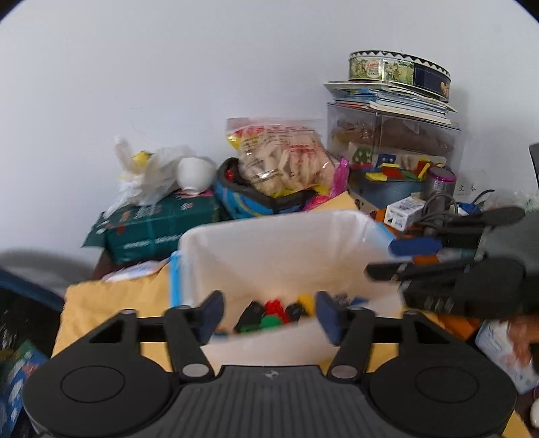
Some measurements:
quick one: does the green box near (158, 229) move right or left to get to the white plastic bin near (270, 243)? right
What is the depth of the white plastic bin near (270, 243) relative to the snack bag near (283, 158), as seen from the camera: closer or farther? closer
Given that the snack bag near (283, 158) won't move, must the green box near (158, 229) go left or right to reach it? right
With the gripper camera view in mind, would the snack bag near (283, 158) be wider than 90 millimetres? yes
